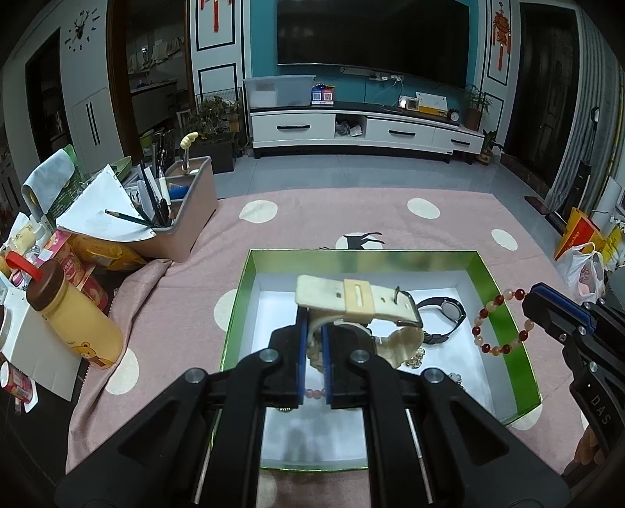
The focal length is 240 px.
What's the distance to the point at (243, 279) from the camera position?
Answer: 0.219 m.
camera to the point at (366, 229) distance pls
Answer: 0.393 m.
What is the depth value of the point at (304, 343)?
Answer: 0.088 m.
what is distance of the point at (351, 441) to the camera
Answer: 0.165 m.
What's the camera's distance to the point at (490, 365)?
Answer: 0.194 m.
